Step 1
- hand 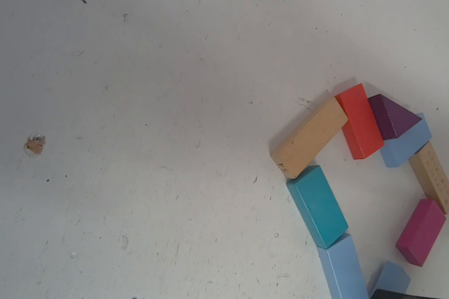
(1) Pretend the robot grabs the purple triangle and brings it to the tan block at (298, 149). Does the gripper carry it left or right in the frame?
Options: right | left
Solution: left
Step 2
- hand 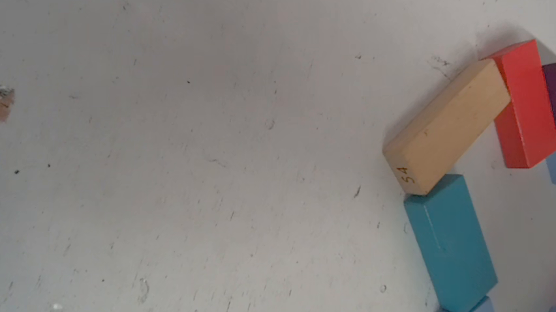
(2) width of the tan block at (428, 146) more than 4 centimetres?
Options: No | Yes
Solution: No
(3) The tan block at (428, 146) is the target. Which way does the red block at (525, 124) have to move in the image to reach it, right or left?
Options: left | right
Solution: left
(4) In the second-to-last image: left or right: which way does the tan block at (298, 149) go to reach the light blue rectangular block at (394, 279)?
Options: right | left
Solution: right
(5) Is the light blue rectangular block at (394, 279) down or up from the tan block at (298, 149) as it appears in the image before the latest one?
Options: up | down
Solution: down
